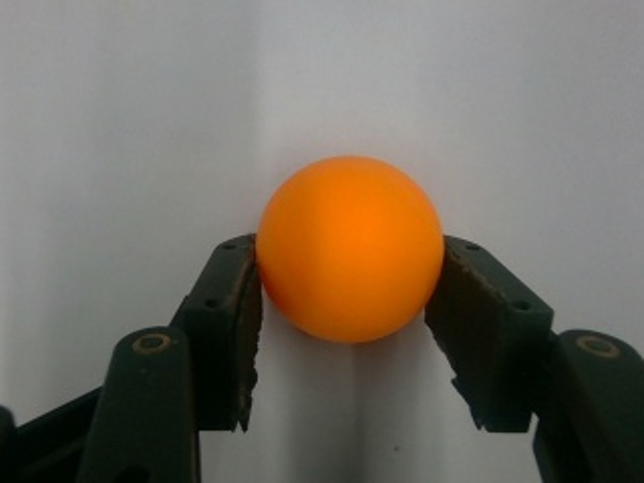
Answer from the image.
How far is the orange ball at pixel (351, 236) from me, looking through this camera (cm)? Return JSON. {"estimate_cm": 8.0}
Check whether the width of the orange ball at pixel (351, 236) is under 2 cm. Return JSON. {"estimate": false}
